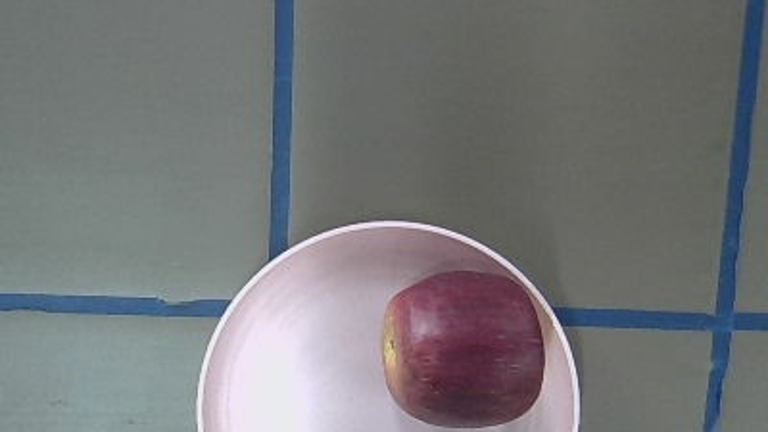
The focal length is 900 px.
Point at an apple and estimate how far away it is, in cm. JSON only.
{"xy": [461, 333], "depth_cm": 40.6}
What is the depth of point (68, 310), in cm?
48.9
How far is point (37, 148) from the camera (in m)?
0.478
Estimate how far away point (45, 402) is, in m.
0.497
